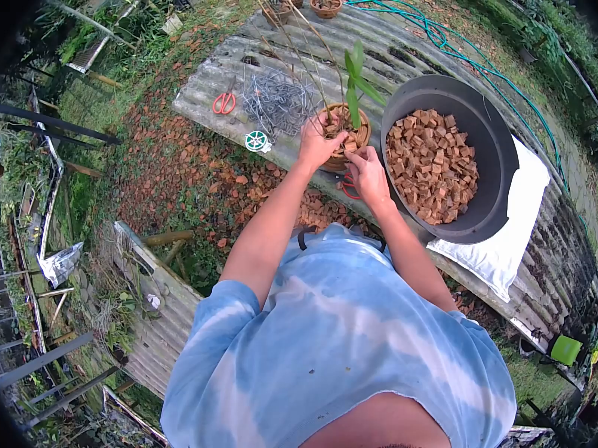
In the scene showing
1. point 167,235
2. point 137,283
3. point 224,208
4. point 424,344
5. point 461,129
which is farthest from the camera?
point 224,208

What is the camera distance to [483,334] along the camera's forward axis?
0.22 metres

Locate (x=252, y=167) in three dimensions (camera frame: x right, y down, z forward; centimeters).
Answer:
(-30.6, -36.9, 144.6)

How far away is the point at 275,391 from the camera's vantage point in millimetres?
158

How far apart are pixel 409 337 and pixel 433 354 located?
34 mm

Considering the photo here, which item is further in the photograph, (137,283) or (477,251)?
(137,283)

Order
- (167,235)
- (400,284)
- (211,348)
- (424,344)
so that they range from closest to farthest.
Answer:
(424,344)
(211,348)
(400,284)
(167,235)

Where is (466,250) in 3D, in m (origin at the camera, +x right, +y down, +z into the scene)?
(0.591, 0.090, 0.656)

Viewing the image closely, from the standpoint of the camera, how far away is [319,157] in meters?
0.49

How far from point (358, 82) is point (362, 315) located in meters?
0.28

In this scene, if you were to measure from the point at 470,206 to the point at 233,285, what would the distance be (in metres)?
0.76

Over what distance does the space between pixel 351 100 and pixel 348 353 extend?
12.41 inches

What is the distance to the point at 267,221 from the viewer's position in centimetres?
39.9

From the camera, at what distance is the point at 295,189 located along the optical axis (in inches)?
17.88

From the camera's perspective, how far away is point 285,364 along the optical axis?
0.18 meters

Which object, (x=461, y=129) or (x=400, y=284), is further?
(x=461, y=129)

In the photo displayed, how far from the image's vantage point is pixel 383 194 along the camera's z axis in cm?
46.8

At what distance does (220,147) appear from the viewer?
1431mm

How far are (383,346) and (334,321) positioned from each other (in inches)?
2.38

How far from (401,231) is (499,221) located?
364 millimetres

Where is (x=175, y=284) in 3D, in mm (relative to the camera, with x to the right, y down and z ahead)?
(-553, 264, 897)

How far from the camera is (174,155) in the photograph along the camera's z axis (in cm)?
145.4

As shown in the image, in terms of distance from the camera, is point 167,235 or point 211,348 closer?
point 211,348
